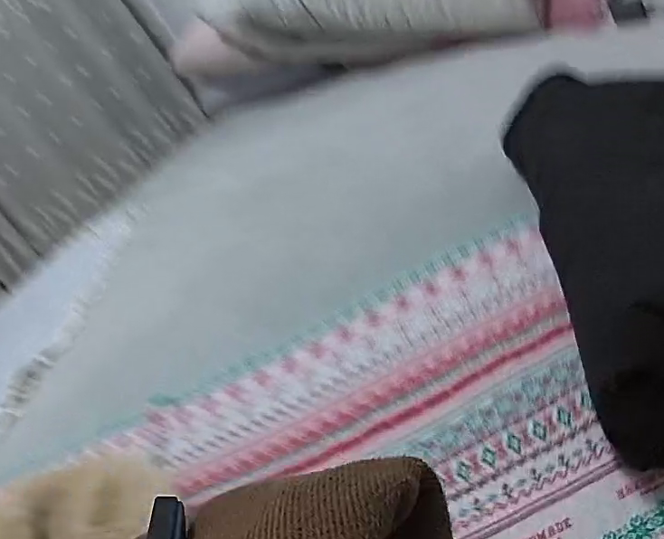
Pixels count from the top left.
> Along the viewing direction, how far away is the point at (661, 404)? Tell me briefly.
22.3 cm, roughly.
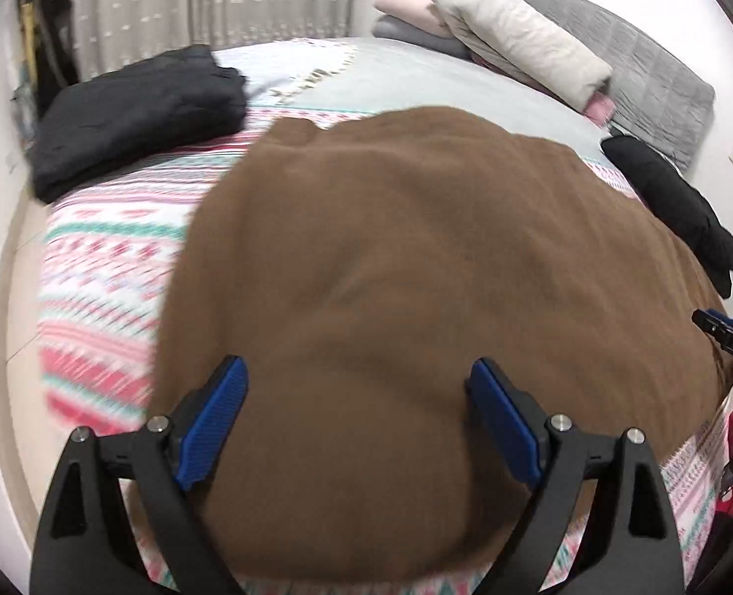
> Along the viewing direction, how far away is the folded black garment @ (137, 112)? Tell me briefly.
21.2 cm, roughly.
